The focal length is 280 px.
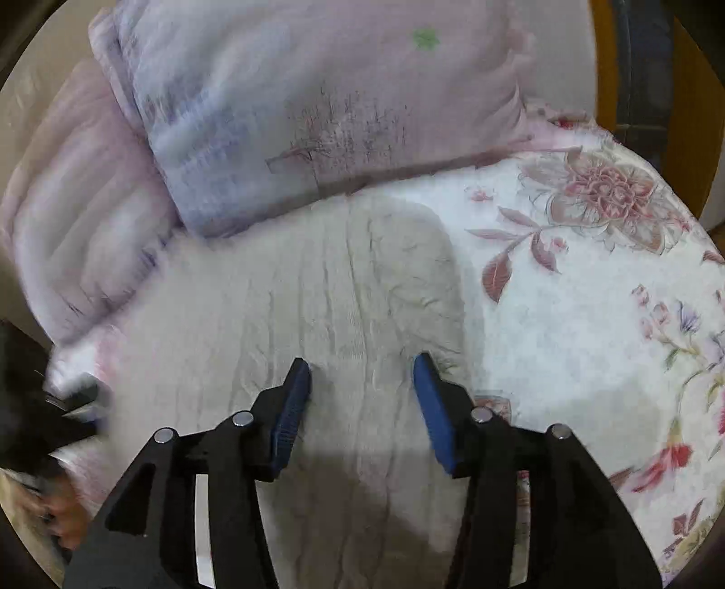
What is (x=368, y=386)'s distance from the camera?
0.144 m

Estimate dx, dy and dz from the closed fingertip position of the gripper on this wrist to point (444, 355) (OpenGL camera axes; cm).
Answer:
(4.4, 0.5, -1.3)

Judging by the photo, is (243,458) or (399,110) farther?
(399,110)

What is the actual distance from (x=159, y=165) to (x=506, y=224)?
1.120 ft

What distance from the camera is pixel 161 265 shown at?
270mm

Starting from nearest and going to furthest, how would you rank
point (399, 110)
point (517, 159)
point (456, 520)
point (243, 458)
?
point (243, 458) < point (456, 520) < point (399, 110) < point (517, 159)

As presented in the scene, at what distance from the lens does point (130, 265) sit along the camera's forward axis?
255 mm

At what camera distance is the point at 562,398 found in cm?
10.7

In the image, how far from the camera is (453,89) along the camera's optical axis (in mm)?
175

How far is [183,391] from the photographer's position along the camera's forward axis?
0.174m

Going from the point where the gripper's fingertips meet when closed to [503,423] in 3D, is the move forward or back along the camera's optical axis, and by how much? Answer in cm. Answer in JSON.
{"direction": "back", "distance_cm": 5.7}

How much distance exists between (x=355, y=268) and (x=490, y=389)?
11.8 centimetres

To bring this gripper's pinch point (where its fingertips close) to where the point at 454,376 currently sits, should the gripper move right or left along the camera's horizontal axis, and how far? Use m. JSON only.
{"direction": "right", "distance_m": 0.047}

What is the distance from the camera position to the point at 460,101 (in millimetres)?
183

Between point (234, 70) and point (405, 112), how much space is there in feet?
0.486

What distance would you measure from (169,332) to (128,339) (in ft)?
0.293

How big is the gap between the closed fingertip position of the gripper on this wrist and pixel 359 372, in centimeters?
2.1

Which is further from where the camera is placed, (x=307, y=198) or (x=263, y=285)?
(x=307, y=198)

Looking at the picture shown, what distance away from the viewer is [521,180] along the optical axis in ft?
0.668

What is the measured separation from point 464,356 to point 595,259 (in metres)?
0.119

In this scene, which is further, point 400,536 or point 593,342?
point 593,342

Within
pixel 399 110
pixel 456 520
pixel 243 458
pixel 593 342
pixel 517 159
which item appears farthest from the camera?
pixel 517 159

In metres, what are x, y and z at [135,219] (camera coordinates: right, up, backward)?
(-0.261, 0.090, -0.241)

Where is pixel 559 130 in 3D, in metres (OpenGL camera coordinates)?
(0.240, 0.200, -0.228)

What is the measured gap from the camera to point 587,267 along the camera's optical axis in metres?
0.140

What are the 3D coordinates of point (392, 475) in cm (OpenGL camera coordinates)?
(1.5, -8.4, -11.3)

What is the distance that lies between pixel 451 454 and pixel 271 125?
0.817 feet
